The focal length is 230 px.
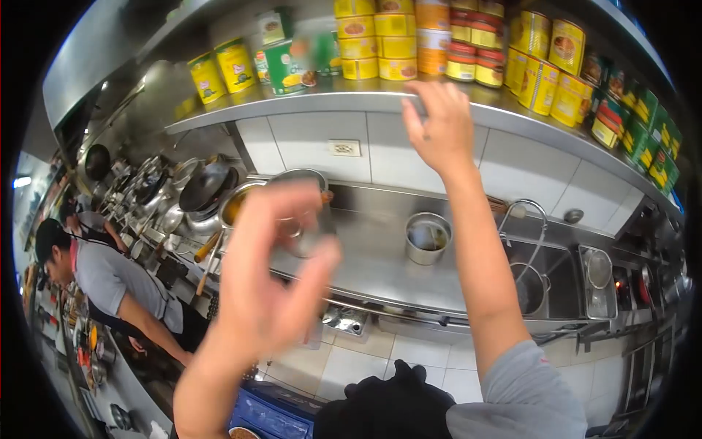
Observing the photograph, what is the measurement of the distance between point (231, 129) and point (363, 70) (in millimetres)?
760

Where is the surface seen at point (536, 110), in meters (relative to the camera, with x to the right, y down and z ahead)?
(0.357, -0.227, 0.291)

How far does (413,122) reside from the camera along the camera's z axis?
290 millimetres

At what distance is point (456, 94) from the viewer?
25.5cm

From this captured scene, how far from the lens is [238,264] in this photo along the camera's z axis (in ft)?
0.45

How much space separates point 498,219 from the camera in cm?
76.0

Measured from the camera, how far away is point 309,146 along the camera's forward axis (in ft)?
2.79

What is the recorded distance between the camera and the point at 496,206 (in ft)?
2.37

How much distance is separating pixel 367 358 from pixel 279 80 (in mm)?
1469

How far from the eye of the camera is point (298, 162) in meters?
0.90

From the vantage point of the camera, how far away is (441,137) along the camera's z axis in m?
0.26

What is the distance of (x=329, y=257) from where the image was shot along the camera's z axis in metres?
0.17

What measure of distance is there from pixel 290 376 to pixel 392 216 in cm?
125.7

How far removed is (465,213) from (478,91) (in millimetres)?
355

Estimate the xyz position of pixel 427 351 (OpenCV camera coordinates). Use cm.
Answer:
(47.0, 84.2, 127.3)

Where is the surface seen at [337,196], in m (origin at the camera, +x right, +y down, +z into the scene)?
(-0.114, -0.177, 1.363)
